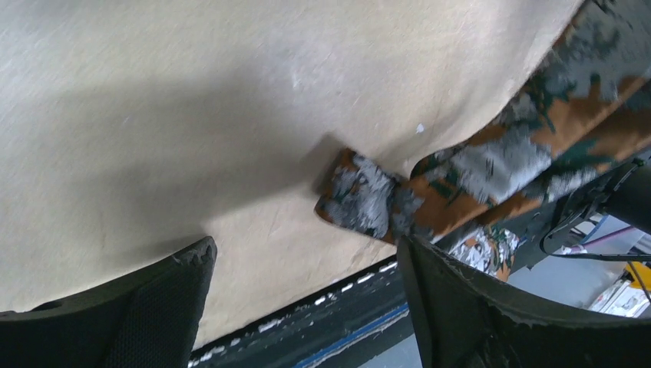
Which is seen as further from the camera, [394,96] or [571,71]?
[394,96]

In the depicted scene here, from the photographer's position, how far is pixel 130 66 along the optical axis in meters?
0.10

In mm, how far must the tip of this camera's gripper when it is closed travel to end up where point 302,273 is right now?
59

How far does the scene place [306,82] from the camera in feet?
0.45

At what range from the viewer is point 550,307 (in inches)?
2.88

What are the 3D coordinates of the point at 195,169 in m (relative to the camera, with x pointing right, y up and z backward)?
(-0.054, 0.007, -0.133)

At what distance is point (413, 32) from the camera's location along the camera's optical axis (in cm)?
14.9

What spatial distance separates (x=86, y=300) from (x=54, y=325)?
1.8 centimetres

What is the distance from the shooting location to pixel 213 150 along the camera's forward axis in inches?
5.21

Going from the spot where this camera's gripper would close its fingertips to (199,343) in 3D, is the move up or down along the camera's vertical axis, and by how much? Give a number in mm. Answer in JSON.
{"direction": "down", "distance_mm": 64}

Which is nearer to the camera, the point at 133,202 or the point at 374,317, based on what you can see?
the point at 133,202

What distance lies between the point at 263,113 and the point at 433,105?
0.314ft

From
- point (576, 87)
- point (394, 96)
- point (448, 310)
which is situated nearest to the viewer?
point (448, 310)

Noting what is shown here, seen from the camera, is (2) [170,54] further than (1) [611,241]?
No

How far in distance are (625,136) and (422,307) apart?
0.10 m

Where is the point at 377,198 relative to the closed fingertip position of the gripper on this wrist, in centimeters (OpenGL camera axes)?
(3.2, 1.9, -2.1)

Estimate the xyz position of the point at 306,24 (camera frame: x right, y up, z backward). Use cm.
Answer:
(-0.9, 6.2, -12.4)

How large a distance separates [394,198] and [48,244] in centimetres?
14.8

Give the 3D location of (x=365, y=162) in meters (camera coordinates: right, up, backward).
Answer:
(0.017, 0.012, -0.164)

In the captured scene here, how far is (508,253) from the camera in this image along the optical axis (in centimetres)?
23.5

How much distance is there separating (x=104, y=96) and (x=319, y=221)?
0.11 meters

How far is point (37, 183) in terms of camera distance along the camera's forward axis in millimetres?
108

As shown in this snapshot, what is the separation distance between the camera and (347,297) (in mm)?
231

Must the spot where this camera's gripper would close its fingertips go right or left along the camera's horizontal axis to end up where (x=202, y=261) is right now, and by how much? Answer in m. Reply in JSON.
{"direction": "left", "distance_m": 0.044}

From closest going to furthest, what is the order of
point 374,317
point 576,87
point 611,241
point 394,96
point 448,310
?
point 448,310
point 576,87
point 394,96
point 374,317
point 611,241

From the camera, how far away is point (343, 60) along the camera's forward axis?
139 mm

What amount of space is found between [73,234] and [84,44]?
0.229 feet
